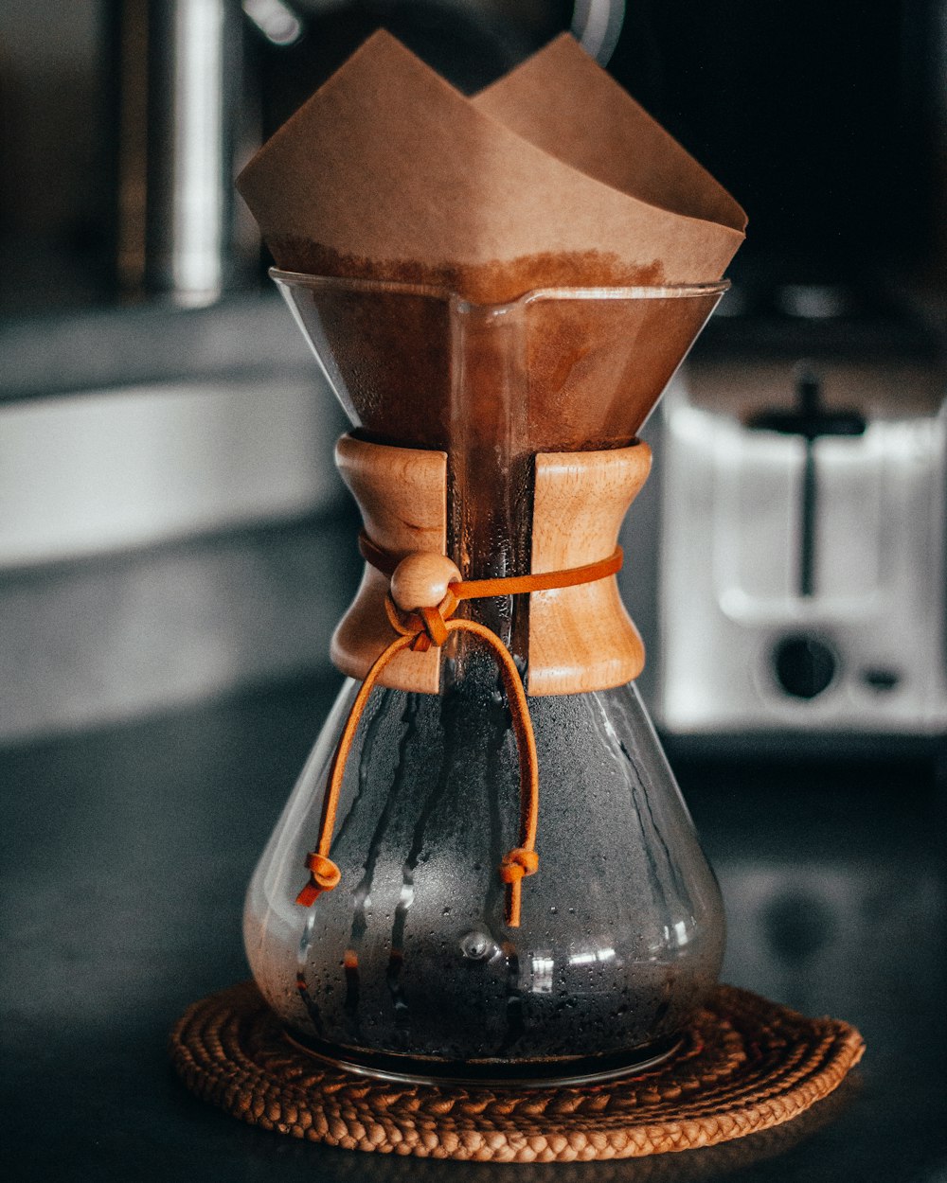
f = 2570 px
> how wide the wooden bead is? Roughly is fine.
about 2 centimetres
